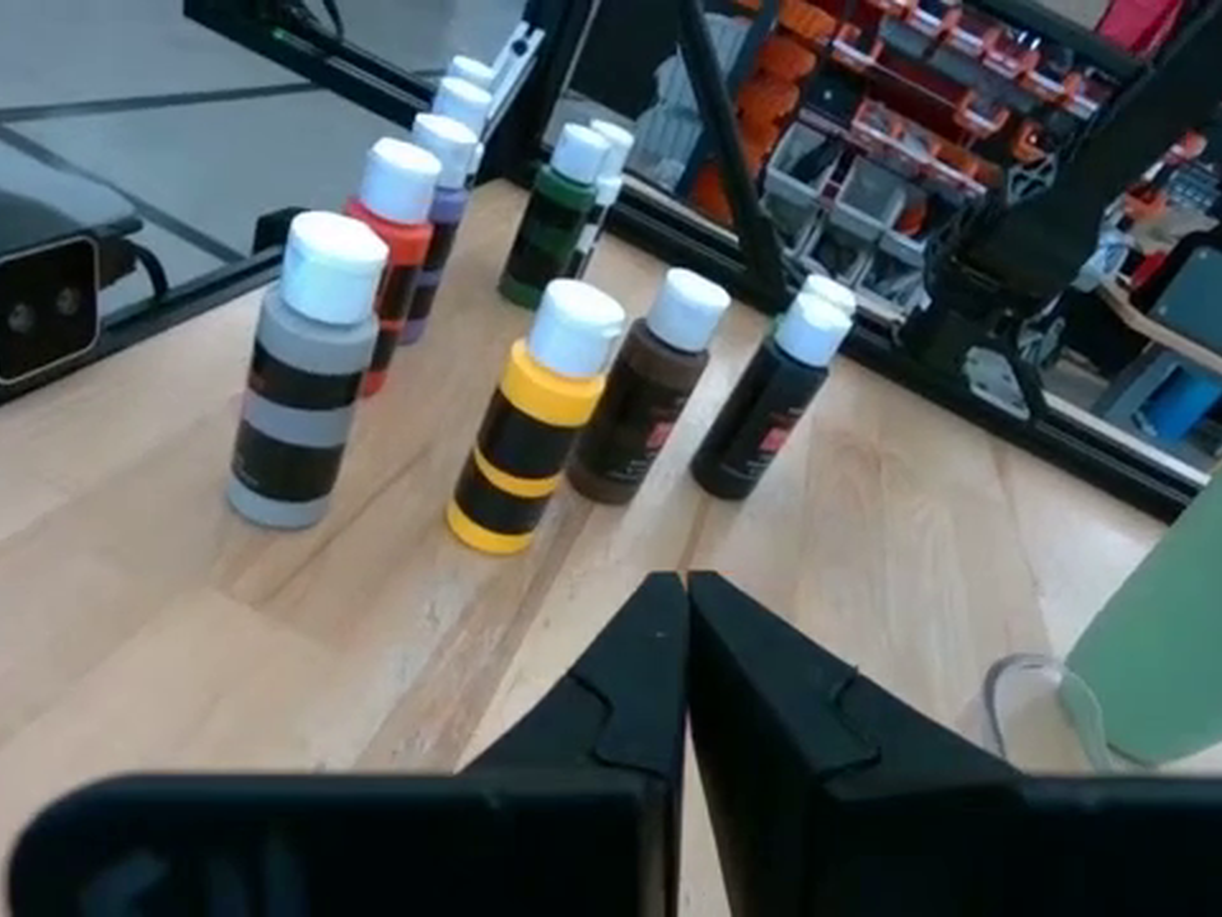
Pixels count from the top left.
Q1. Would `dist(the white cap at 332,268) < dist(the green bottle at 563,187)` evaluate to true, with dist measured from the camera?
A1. yes

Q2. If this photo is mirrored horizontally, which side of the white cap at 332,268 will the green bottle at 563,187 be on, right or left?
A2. left

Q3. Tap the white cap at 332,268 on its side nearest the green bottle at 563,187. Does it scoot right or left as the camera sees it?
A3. left

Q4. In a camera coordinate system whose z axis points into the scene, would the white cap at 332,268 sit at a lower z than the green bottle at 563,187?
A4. yes

